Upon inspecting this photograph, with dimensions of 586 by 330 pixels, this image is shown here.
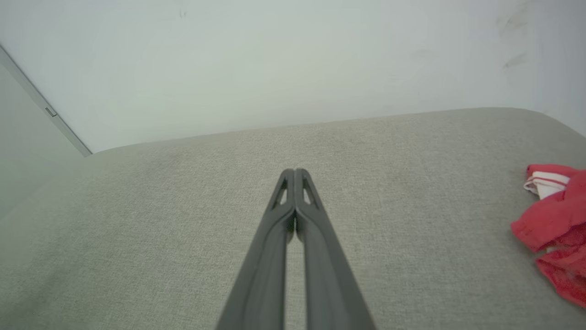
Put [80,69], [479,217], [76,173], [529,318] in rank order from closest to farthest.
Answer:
1. [529,318]
2. [479,217]
3. [76,173]
4. [80,69]

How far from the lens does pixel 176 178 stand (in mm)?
393

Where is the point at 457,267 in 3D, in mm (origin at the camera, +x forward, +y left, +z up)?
(195, -148, -94)

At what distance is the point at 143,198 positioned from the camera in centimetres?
36.2

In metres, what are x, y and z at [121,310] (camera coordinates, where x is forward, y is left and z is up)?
(0.224, 0.177, -0.153)

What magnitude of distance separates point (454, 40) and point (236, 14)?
506mm

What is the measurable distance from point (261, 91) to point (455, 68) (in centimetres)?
48.8

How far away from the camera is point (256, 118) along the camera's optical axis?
681 millimetres

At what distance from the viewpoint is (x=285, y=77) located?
0.597 m

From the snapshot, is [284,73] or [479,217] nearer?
[479,217]

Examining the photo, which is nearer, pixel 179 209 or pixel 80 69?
pixel 179 209

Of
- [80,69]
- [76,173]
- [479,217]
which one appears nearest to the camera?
[479,217]

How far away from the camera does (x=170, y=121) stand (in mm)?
735

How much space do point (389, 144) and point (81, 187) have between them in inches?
23.63

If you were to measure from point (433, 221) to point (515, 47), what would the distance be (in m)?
0.541

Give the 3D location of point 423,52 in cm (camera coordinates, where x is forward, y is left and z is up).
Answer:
(51.5, -30.9, 25.9)

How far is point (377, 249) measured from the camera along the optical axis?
0.726 feet

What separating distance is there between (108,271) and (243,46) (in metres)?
0.534

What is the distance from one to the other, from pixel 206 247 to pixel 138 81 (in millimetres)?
644

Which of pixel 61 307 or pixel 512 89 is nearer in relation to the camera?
pixel 61 307

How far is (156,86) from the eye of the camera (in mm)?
667

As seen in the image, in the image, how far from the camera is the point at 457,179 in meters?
0.269

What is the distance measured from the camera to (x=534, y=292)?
169 millimetres
